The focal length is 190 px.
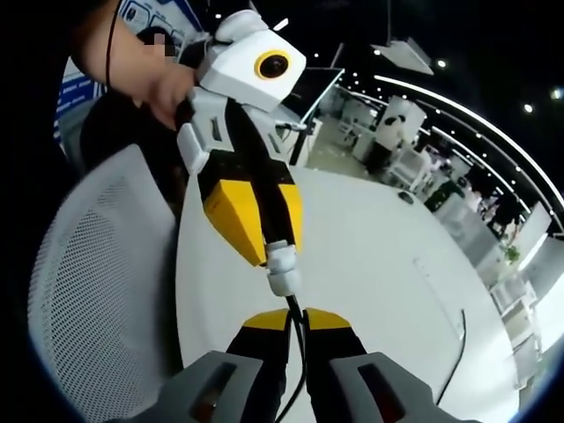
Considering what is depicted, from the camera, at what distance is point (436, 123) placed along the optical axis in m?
3.317

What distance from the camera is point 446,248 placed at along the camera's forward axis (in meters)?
0.621

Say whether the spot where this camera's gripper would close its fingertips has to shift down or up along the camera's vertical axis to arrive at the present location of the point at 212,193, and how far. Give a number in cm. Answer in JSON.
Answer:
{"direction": "up", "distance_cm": 7.5}

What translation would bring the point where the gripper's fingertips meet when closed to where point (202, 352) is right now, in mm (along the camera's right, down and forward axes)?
(-111, 101, 40)

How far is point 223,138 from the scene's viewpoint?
0.338 feet

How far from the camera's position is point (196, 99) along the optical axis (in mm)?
99

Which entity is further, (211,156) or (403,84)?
(403,84)

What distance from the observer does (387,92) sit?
379.6 centimetres

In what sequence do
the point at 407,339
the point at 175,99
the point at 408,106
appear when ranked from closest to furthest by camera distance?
1. the point at 175,99
2. the point at 407,339
3. the point at 408,106

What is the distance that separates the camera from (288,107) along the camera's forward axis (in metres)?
0.627

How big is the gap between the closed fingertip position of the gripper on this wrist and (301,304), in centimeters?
15.8

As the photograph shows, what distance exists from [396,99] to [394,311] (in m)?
5.452

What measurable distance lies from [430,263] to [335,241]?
15.21 inches

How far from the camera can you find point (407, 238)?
539mm

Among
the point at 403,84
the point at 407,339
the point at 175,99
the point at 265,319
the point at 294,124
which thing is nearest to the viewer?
the point at 265,319

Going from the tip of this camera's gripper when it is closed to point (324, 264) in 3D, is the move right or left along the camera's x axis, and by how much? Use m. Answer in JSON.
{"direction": "right", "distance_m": 0.062}

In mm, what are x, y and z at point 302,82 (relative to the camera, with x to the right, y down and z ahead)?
(49, -535, 588)

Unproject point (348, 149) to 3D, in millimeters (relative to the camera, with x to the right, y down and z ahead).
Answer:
(1437, -1705, 4206)

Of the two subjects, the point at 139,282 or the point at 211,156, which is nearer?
the point at 211,156

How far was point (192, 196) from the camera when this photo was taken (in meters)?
0.362

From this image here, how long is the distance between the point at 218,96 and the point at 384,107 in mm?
5613

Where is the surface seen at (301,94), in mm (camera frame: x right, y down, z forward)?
(42, -449, 566)

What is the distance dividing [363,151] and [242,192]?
404.9 centimetres

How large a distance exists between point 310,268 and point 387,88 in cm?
563.4

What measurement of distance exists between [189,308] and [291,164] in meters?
0.695

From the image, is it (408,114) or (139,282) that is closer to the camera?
(139,282)

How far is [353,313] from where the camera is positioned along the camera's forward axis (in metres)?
0.277
